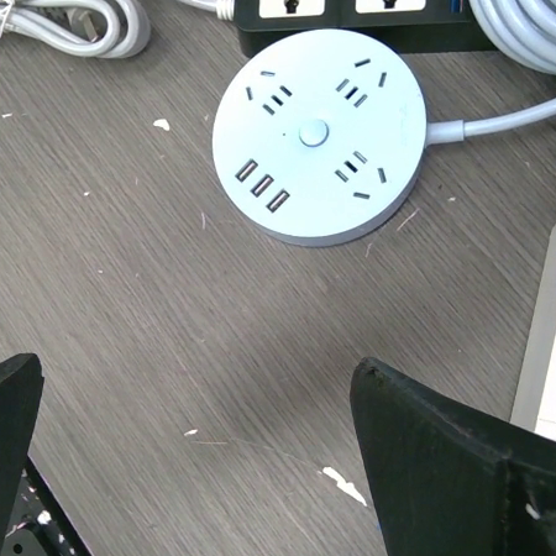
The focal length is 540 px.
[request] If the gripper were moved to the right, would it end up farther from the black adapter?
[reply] nope
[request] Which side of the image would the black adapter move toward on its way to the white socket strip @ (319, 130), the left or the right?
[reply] left
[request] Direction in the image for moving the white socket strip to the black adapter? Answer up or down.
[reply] up
